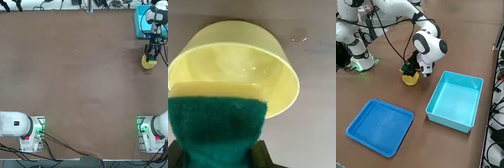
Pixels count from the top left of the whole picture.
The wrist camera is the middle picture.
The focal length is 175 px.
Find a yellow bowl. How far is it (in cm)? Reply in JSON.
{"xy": [233, 62], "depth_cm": 18.6}
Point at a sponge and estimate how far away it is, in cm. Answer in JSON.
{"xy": [216, 130], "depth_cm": 10.9}
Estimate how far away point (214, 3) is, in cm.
13.8
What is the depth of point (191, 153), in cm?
11.7
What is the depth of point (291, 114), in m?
0.275
